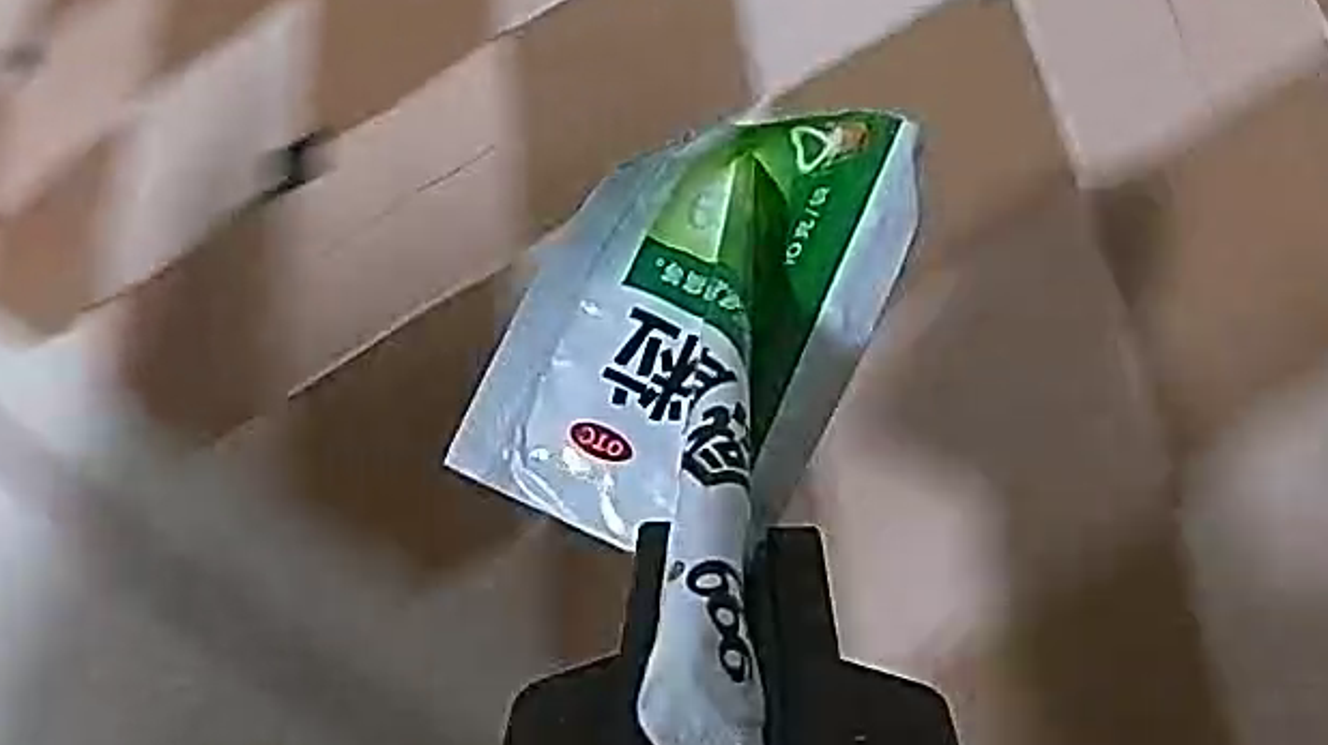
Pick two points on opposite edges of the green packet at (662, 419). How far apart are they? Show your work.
Actual size ≈ 3.2 cm
Endpoints: (486, 372), (807, 458)
Size in pixels = √((807 − 486)² + (458 − 372)²) = 332 px
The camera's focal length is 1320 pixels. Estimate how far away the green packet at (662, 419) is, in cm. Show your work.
Depth = focal length × actual size / size in pixels = 1320 × 3.2 / 332 = 12.7 cm
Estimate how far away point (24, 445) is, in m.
0.225
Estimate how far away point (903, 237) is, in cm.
13.1
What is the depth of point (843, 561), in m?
0.172
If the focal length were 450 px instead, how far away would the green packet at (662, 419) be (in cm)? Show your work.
Depth = focal length × actual size / size in pixels = 450 × 3.2 / 332 = 4.3 cm
